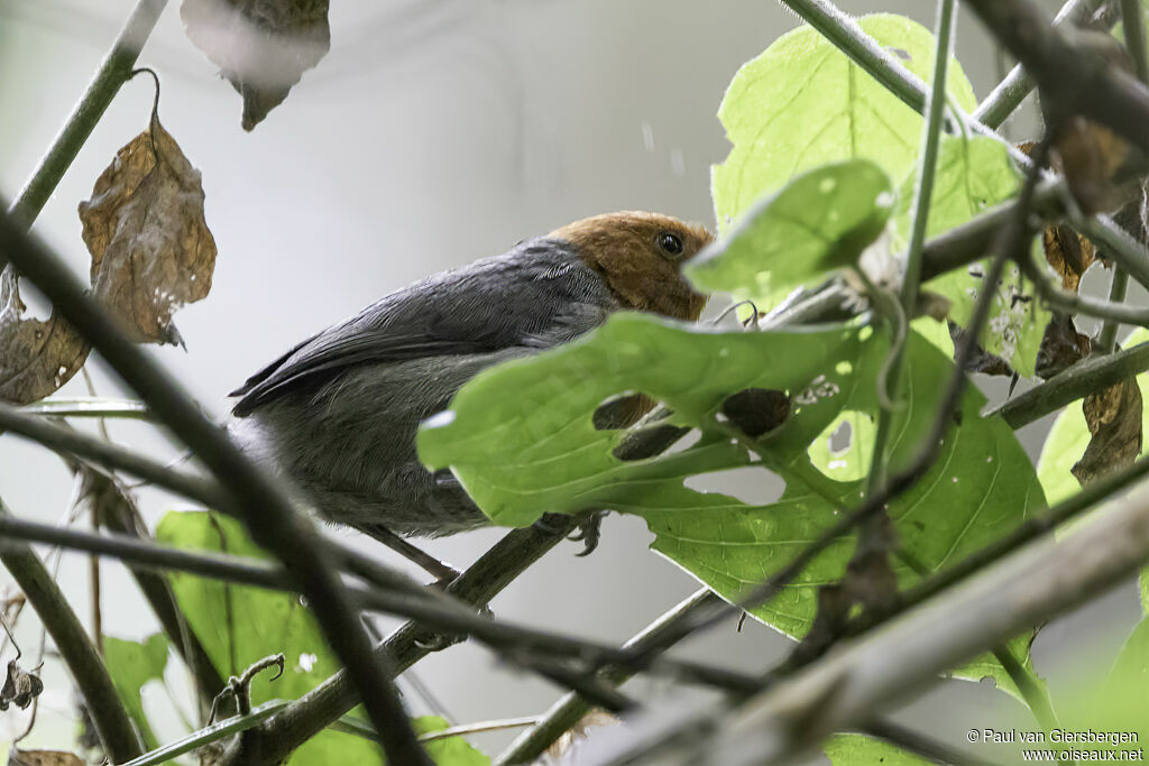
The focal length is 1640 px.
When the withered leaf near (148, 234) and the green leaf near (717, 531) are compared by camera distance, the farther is the withered leaf.
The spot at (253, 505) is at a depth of 22 centimetres.
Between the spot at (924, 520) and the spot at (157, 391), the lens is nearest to the spot at (157, 391).
